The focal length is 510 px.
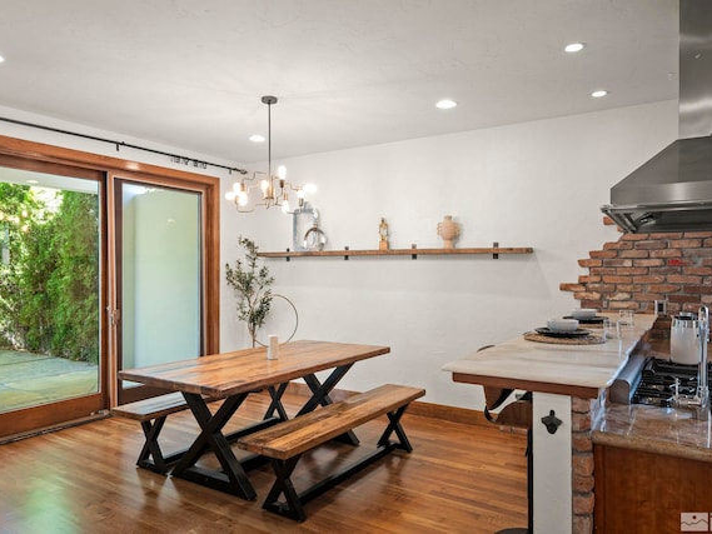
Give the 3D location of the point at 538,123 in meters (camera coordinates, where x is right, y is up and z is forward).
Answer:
(1.49, 1.17, 4.14)

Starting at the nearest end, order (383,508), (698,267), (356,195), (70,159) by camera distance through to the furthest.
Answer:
(383,508)
(698,267)
(70,159)
(356,195)

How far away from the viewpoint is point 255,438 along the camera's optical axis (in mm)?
2628

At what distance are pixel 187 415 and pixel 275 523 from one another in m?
2.26

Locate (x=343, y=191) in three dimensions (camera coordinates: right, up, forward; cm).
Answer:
(-13, 76, 516)

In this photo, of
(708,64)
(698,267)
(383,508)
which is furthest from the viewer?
(698,267)

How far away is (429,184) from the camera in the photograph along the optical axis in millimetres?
4655

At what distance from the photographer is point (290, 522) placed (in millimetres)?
2673

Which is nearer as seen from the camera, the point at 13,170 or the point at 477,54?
the point at 477,54

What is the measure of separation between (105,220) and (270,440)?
9.85 feet

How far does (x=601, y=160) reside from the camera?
153 inches

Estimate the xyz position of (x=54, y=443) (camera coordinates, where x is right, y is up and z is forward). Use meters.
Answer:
(-2.29, -1.34, 3.87)

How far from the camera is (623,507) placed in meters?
1.60

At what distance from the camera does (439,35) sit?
8.66 feet

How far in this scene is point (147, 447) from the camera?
3.37m

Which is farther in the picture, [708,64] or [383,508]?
[383,508]

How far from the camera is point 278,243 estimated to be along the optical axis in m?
5.64

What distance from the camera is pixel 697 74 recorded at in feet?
7.29

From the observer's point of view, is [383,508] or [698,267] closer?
[383,508]

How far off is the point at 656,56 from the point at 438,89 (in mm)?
1270

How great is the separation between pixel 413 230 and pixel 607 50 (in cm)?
228

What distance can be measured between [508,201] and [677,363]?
219 cm

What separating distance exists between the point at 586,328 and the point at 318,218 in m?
3.18
